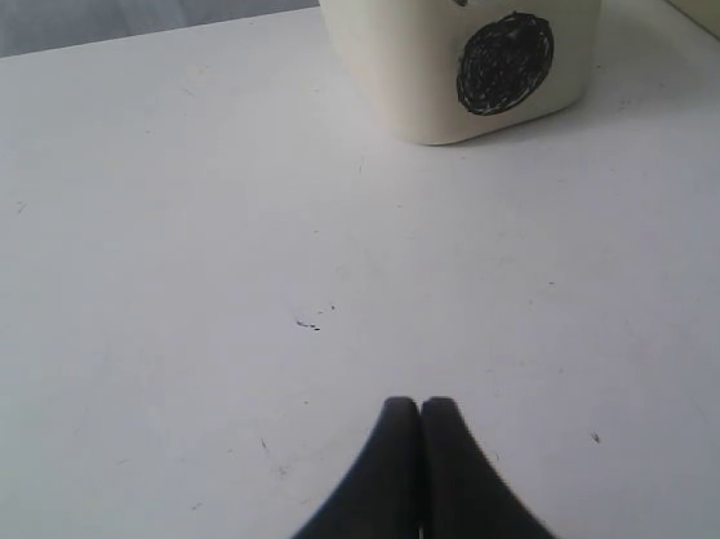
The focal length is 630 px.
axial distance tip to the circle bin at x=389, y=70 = 0.299 m
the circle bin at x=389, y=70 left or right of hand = Left
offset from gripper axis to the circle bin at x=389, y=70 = Left by 0.015 m, up by 0.053 m
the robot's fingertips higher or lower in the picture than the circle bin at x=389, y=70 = Lower
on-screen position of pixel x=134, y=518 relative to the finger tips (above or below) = Below
